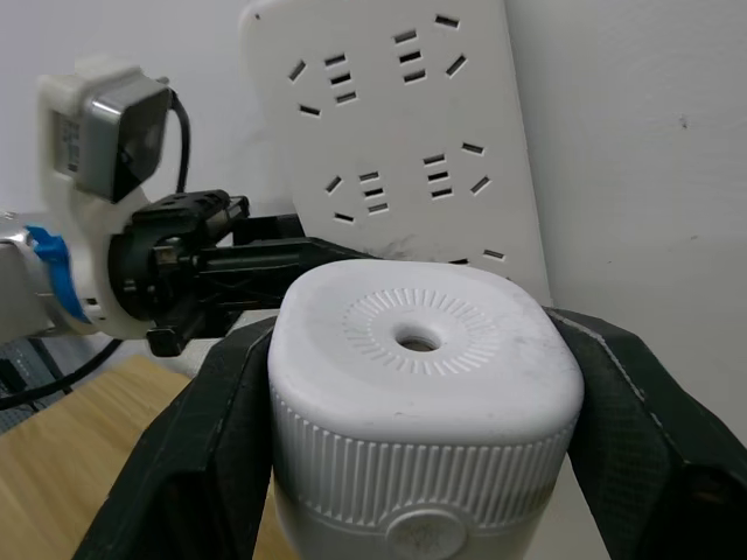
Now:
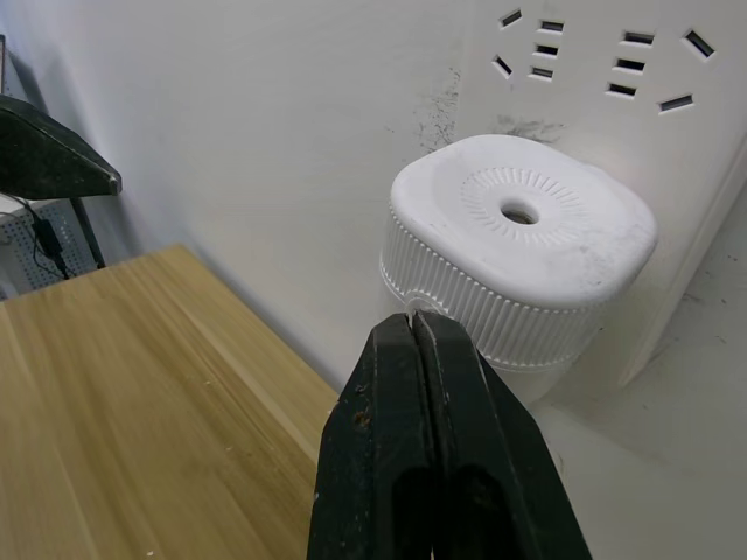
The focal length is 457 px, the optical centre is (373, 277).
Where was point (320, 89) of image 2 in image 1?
hidden
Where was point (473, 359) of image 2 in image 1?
on the gripper
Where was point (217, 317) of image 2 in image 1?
hidden
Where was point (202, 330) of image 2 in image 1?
hidden
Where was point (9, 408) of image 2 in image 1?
[4, 546]
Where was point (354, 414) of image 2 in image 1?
on the gripper
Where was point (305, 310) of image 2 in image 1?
hidden
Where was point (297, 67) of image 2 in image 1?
hidden
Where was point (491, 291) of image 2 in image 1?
moved
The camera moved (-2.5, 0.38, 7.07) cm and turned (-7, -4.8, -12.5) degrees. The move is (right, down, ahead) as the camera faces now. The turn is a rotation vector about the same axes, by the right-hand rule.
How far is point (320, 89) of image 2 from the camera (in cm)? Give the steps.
Match in image 1: hidden, so can't triangulate
Depth by eye ≈ 25.2 cm
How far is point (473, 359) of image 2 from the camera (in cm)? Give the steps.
Match in image 1: it moves with the camera, so can't triangulate
Depth by eye ≈ 7.4 cm
